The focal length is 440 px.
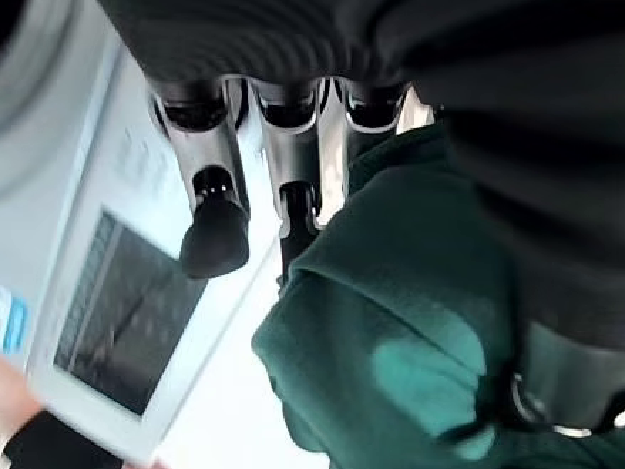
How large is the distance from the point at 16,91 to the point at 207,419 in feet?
0.88

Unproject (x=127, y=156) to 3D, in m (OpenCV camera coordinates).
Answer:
(-0.119, -0.049, 0.300)

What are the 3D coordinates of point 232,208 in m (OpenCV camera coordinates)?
(-0.026, -0.008, 0.146)

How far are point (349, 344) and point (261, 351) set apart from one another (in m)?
0.02

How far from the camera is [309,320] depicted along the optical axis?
3.83 inches

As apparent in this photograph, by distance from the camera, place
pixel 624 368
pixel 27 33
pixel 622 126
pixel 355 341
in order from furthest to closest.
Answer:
1. pixel 27 33
2. pixel 355 341
3. pixel 624 368
4. pixel 622 126

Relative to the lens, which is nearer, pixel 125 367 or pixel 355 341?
pixel 355 341

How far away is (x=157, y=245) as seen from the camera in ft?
1.02

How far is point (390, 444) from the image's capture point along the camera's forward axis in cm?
8.9

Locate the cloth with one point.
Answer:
(444, 369)

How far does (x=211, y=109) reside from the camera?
12.8cm

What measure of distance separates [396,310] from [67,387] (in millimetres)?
387

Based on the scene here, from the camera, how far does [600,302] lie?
0.205 feet

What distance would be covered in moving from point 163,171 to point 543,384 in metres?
0.26

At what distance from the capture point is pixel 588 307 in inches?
2.53

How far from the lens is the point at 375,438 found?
9.0 centimetres

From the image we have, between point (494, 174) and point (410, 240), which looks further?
point (410, 240)

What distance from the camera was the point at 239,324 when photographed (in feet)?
1.01
